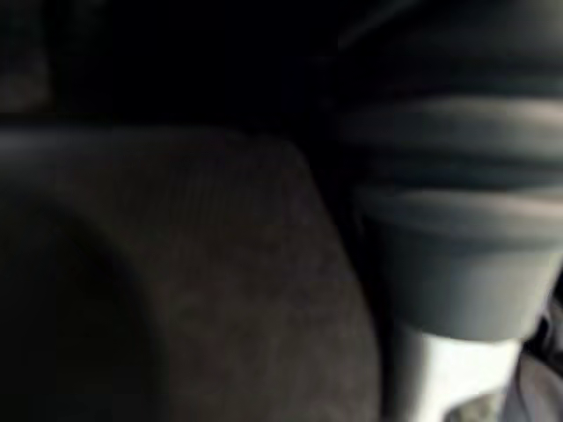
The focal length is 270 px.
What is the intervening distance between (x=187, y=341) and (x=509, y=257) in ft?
0.358

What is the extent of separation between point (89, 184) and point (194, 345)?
0.224 ft

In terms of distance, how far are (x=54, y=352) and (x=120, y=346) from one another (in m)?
0.018

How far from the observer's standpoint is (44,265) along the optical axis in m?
0.090

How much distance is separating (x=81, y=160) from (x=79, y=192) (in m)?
0.013

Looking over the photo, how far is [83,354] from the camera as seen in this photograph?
0.084 metres

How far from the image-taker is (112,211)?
94 mm

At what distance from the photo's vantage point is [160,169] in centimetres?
10.5

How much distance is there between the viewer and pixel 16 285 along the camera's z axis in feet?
0.290

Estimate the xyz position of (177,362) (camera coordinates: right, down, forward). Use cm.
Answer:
(-3.6, 4.7, 8.7)

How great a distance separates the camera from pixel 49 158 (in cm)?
9.6

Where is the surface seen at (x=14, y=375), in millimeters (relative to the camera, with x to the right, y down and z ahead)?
(-83, 47, 78)

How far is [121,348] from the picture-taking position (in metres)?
0.087

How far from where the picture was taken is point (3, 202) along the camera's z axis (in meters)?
0.091

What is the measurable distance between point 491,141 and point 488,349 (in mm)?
82

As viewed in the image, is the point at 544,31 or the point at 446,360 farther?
the point at 446,360

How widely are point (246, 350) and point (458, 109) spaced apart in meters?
0.103

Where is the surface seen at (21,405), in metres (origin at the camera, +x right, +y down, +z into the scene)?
(-0.079, 0.055, 0.076)

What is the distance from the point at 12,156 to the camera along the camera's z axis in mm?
93
